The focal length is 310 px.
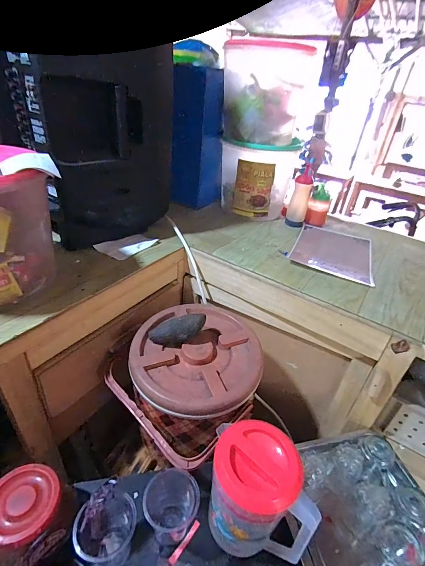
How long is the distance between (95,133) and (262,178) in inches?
18.63

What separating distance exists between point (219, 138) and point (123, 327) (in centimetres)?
63.2

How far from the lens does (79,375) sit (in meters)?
0.655

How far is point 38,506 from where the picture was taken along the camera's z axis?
0.464 m

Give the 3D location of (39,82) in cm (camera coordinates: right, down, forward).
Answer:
(-31.4, -36.6, 56.0)

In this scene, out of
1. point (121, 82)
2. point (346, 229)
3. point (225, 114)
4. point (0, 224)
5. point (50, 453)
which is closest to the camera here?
point (0, 224)

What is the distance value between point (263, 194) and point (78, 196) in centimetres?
52.6

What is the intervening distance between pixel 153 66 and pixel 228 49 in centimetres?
30.7

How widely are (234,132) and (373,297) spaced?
0.590 metres

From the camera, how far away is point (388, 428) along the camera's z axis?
760mm

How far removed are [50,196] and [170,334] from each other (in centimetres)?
41.8

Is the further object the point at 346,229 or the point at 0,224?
the point at 346,229

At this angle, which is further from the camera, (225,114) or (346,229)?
(346,229)

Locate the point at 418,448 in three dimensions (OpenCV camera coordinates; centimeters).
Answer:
(49.1, 39.3, 73.3)

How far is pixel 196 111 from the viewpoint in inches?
34.64

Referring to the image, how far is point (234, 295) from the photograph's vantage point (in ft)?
2.595

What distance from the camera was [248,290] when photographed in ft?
2.489

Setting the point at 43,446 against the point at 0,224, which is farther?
the point at 43,446

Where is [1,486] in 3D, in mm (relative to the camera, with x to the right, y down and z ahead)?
(-316, 307, 463)

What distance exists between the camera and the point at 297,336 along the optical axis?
0.771m

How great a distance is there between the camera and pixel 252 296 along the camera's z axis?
2.496 ft

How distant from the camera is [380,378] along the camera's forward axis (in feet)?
2.060

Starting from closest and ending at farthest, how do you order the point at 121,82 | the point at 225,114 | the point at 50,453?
the point at 121,82
the point at 50,453
the point at 225,114
